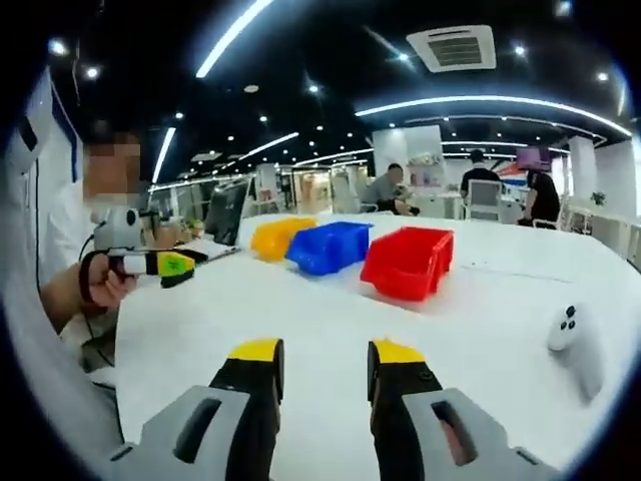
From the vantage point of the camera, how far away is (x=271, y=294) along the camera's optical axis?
35.8 centimetres

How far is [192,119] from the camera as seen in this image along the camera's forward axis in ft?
9.321

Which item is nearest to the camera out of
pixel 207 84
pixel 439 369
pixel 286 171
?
pixel 439 369

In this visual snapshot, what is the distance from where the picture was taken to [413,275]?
271 millimetres

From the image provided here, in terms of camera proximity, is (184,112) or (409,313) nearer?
(409,313)

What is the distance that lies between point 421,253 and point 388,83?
3.371m

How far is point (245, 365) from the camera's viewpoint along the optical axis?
7.2 centimetres

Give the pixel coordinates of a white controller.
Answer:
[573,336]

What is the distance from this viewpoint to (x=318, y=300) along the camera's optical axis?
32.6 cm

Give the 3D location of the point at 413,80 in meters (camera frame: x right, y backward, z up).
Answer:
(1.342, -2.311, 2.458)

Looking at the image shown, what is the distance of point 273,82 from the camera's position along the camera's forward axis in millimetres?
2422

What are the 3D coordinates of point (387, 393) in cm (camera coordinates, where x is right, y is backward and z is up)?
(2.4, -6.3, -5.8)

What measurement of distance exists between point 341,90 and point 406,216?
2.969 meters

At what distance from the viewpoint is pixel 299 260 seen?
16.96 inches

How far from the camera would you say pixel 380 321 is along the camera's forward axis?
0.255 meters

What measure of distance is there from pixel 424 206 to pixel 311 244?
9.635 ft

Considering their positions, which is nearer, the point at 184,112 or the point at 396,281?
the point at 396,281

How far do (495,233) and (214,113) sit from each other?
13.660 feet
